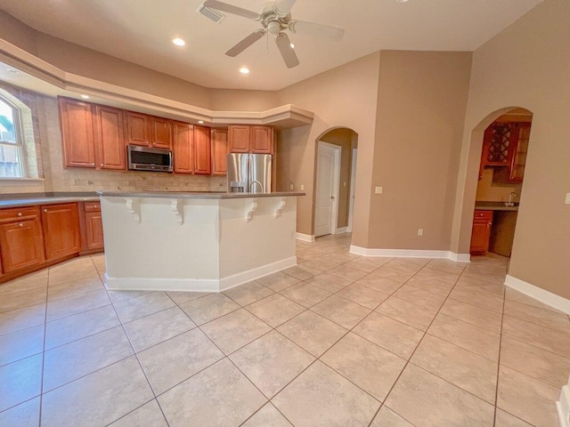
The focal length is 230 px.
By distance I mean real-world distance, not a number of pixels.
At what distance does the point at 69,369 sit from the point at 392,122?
4626 millimetres

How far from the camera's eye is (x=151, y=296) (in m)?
2.47

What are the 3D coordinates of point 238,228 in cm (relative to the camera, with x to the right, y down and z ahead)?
(-55, 17, 272)

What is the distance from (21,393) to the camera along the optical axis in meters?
1.33

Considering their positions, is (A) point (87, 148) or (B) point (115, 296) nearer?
(B) point (115, 296)

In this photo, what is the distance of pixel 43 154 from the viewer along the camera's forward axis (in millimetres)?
3654

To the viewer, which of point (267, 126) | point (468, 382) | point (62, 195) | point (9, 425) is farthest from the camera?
point (267, 126)

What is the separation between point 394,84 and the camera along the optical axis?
372cm

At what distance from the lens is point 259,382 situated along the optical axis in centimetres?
145

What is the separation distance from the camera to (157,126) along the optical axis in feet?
14.9

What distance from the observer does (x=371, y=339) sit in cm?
188

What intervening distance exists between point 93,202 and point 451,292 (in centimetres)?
523

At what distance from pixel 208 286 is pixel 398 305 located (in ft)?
6.73

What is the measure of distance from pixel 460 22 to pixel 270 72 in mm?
2952

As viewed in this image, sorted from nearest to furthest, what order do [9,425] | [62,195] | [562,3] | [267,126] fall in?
[9,425] < [562,3] < [62,195] < [267,126]

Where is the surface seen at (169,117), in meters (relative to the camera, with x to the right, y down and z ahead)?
(-2.32, -1.93, 4.66)

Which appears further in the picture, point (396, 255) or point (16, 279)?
point (396, 255)

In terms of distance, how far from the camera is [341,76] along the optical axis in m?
4.18

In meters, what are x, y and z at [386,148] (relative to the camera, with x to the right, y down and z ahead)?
(1.69, -1.08, 3.84)

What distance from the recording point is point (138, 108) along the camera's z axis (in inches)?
164

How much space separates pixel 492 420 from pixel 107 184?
560 cm

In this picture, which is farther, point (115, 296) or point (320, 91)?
point (320, 91)

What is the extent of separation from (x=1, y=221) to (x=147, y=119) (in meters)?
2.67
